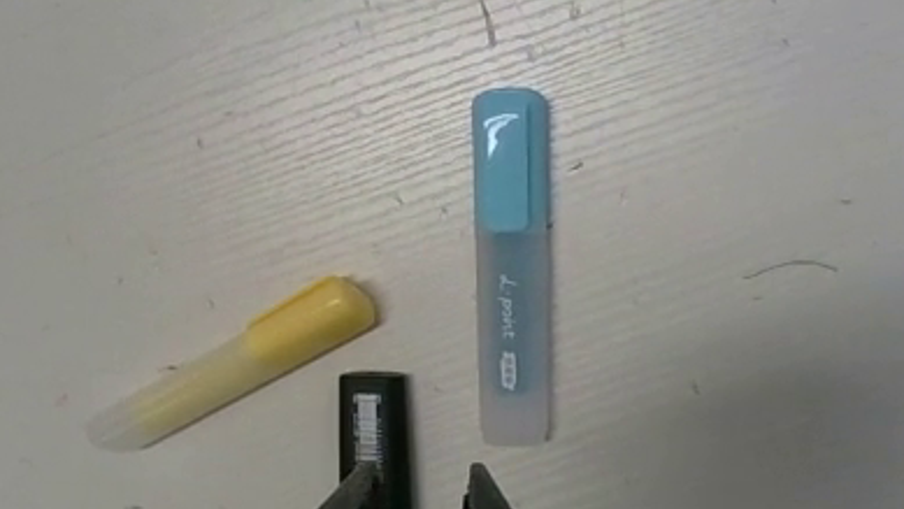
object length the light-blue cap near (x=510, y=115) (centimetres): 4.5
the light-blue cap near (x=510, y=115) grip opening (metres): 0.023
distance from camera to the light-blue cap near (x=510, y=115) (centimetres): 28.9
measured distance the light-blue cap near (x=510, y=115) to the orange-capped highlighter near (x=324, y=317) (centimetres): 9.1
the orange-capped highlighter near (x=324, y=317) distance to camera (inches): 12.2
